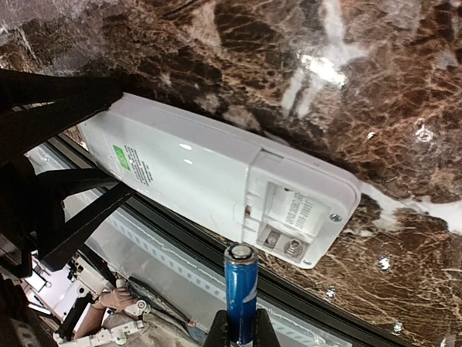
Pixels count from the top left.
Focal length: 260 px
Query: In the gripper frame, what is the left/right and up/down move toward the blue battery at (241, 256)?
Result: right 0.000 m and up 0.036 m
